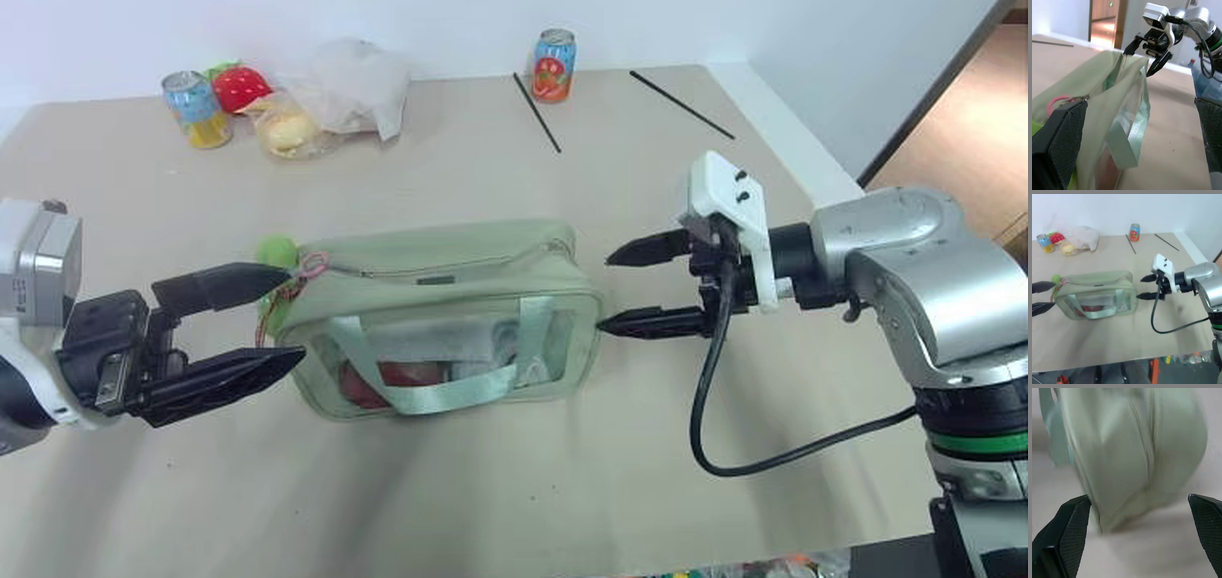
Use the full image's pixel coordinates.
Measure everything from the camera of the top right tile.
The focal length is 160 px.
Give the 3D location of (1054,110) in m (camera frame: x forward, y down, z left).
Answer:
(0.079, 0.008, 0.036)

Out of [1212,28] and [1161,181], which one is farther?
[1212,28]

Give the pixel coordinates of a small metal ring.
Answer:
(1082, 97)

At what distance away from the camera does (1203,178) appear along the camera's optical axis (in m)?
0.259

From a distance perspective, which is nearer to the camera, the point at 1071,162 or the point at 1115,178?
the point at 1071,162

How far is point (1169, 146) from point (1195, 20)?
0.281 m

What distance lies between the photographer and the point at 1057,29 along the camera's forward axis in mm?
884

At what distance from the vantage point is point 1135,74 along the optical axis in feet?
0.719

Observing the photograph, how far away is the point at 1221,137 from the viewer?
0.074m

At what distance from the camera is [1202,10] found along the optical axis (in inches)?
13.87

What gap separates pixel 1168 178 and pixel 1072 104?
0.226 m

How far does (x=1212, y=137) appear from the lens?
83mm

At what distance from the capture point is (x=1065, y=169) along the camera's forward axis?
67mm

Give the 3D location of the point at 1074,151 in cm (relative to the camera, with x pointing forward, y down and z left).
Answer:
(7.6, 2.8, 2.6)

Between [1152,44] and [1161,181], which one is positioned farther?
[1152,44]

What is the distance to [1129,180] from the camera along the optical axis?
0.231m

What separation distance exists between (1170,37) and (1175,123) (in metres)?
0.195

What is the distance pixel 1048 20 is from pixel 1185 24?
2.499 ft
